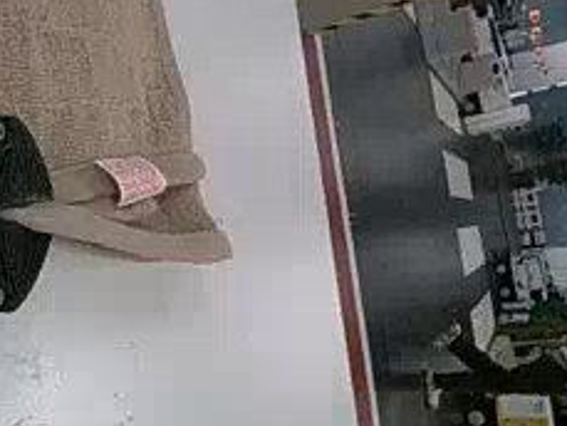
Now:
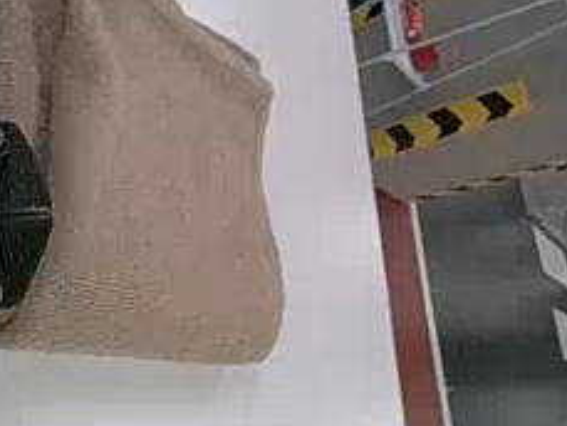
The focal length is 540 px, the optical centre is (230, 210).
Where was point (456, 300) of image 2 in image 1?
[358, 137]
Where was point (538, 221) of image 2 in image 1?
[435, 70]
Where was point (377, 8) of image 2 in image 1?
out of view
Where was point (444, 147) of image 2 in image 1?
out of view
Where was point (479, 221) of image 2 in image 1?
[380, 63]
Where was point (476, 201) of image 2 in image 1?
[378, 44]
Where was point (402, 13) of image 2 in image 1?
out of view
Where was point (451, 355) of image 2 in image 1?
[353, 186]
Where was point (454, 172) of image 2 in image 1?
out of view
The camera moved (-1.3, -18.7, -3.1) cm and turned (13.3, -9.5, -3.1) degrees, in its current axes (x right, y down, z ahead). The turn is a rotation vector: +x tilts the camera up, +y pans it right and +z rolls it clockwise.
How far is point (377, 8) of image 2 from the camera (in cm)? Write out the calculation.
In image 1: out of view, so can't triangulate
Depth by eye ≈ 241.7 cm
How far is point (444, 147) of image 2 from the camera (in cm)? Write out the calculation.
In image 1: out of view, so can't triangulate
Depth by eye ≈ 227.0 cm
